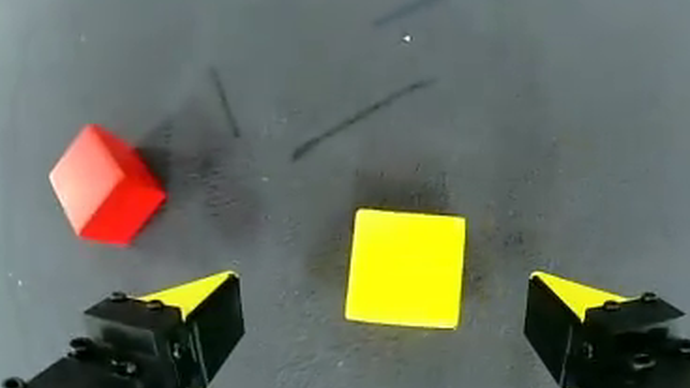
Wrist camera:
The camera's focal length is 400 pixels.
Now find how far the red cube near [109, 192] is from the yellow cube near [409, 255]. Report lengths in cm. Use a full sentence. The actual distance between the yellow cube near [409, 255] and the red cube near [109, 192] is close to 9.7 cm.
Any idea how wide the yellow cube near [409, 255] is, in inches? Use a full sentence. From the image, the width of the yellow cube near [409, 255] is estimated at 1.1 in.
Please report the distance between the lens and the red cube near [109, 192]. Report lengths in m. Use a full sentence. In this image, the depth of the red cube near [109, 192] is roughly 0.103 m.
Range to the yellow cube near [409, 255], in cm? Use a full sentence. The distance between the lens and the yellow cube near [409, 255] is 9.9 cm.
